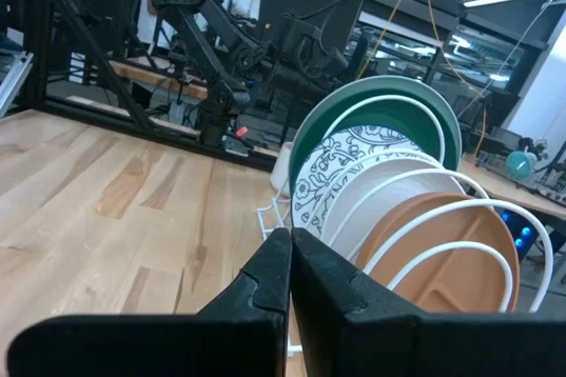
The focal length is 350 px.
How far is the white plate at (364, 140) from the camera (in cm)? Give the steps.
Actual span ≈ 17.0 cm
Edges: (291, 207), (391, 129)
Span in pixels = √((391 − 291)² + (207 − 129)²) = 127 px
Distance = focal length × actual span / span in pixels = 350 × 17.0 / 127 = 46.9 cm
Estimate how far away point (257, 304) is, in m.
0.061
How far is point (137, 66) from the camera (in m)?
2.028
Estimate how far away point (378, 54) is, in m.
4.433
